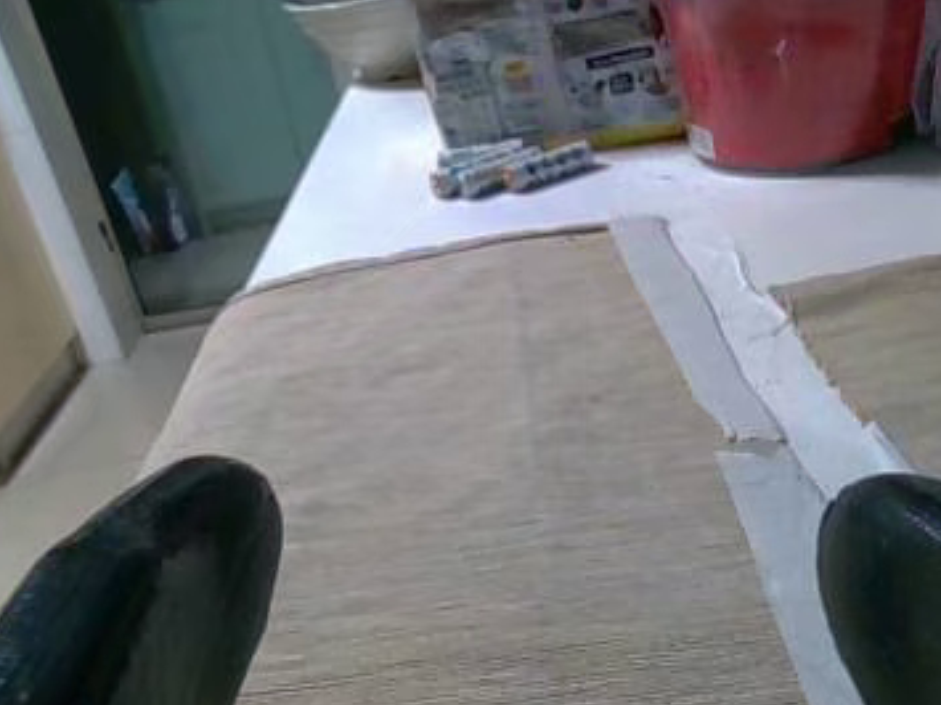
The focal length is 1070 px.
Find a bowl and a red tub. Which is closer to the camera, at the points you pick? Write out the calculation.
Bowl: at (367, 35), depth ≈ 73.9 cm
Red tub: at (796, 51), depth ≈ 44.1 cm
Comparison: 44.1 < 73.9
Answer: red tub
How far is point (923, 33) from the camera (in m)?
0.440
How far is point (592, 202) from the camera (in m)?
0.489
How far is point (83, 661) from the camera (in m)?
0.066
